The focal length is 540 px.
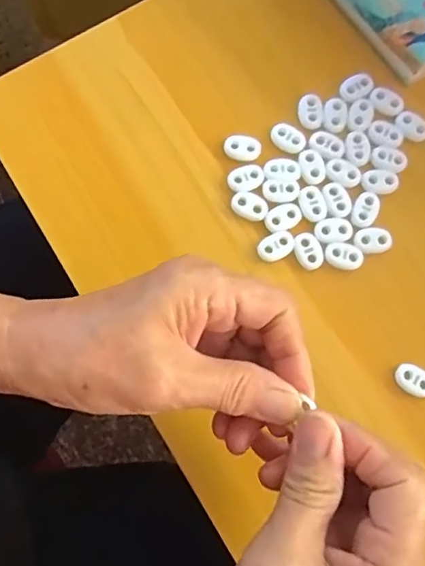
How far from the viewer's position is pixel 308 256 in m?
0.325

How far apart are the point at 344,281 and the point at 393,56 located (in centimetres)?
14.5

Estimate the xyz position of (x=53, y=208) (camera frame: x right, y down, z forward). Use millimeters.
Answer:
(-103, -48, 348)

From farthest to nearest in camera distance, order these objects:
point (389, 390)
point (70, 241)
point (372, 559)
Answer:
point (70, 241) → point (389, 390) → point (372, 559)

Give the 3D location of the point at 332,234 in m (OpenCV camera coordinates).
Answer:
(0.073, -0.030, 0.327)

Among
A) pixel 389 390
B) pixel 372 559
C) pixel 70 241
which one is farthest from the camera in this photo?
pixel 70 241

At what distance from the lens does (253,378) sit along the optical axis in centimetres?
23.5

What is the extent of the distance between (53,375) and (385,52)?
0.907 feet

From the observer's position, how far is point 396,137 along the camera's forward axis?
336 mm

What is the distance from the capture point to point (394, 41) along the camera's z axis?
1.059 ft

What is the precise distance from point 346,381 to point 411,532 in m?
0.113

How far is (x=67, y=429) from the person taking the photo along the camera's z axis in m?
0.825

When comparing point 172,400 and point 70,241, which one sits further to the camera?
point 70,241

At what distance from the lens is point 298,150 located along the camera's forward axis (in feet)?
1.097

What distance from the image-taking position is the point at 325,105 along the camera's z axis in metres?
0.339

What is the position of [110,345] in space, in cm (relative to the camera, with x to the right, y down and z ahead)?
(-4.1, 2.5, 21.8)

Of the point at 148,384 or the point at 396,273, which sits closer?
the point at 148,384

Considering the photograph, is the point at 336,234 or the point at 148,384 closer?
the point at 148,384

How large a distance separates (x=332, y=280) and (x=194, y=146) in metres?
0.118

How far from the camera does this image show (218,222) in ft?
1.085

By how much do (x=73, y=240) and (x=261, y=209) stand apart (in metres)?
0.123

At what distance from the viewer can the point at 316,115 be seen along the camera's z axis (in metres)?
0.337
